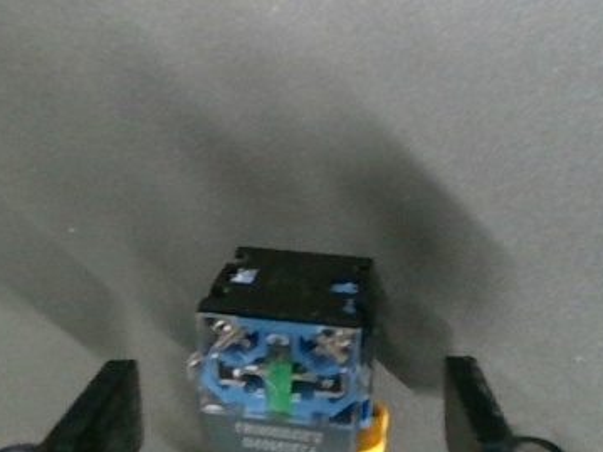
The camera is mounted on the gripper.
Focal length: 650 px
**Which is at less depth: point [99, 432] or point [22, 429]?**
point [99, 432]

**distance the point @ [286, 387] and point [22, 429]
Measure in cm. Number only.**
10.3

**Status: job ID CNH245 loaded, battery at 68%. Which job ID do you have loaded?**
The loaded job ID is CNH245.

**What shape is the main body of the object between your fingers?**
Boxy, like a block

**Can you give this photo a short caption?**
A small boxy electrical part sits between two dark gripper fingers on a plain grey surface.

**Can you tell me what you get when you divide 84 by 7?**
84 divided by 7 is 12.

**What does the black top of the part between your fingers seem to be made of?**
Hard plastic

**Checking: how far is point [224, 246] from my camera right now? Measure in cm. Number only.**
15.8

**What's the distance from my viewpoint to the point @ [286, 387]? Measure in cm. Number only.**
13.4

